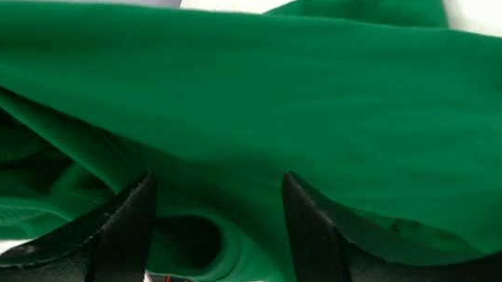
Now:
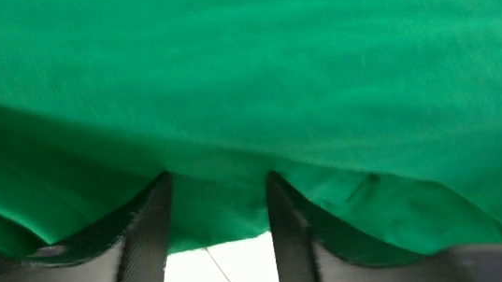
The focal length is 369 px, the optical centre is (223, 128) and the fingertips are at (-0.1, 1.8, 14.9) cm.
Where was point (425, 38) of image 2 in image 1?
[444, 126]
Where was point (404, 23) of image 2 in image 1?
[429, 115]
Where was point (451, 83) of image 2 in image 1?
[461, 157]
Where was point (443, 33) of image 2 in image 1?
[456, 122]
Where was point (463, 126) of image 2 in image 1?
[470, 188]
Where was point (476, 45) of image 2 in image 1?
[477, 132]
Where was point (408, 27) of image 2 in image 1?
[432, 117]
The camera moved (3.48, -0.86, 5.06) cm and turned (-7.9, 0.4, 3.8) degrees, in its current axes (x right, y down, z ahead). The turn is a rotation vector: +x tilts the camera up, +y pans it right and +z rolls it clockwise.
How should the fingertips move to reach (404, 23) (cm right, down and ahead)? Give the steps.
In image 1: (429, 115)
Lens distortion: too large to triangulate
Estimated depth ≈ 13.0 cm
Right of the camera = (x - centre x) × depth / focal length = (404 - 223) × 13.0 / 369 = 6.4 cm
Down from the camera = (y - centre y) × depth / focal length = (23 - 128) × 13.0 / 369 = -3.7 cm
From the fingertips = (right, down, depth) - fingertips = (6.4, -3.7, 13.0) - (-0.1, 1.8, 14.9) = (6.5, -5.5, -1.9) cm
Between the fingers? no
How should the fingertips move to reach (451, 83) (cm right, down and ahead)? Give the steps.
In image 1: (461, 157)
Lens distortion: small
Corrected for the turn = (461, 157) rotated by (7.9, -0.4, -3.8) degrees = (457, 90)
Shift in y = 90 - 83 = 7 px, too small to triangulate
Estimated depth ≈ 13.1 cm
Right of the camera = (x - centre x) × depth / focal length = (451 - 223) × 13.1 / 369 = 8.1 cm
Down from the camera = (y - centre y) × depth / focal length = (83 - 128) × 13.1 / 369 = -1.6 cm
From the fingertips = (right, down, depth) - fingertips = (8.1, -1.6, 13.1) - (-0.1, 1.8, 14.9) = (8.2, -3.4, -1.8) cm
Between the fingers? no
